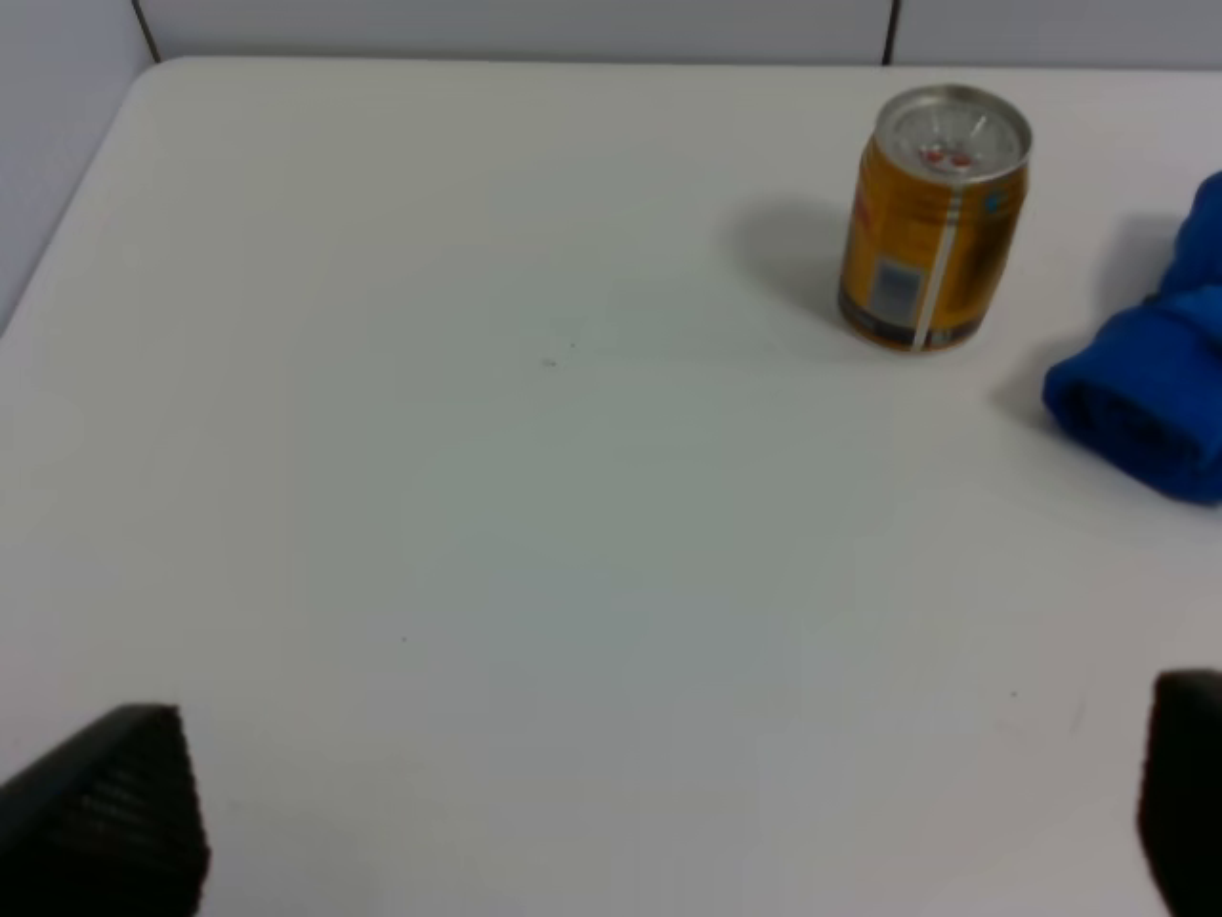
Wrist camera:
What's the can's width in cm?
6.4 cm
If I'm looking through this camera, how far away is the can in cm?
44.9 cm
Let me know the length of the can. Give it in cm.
10.9 cm
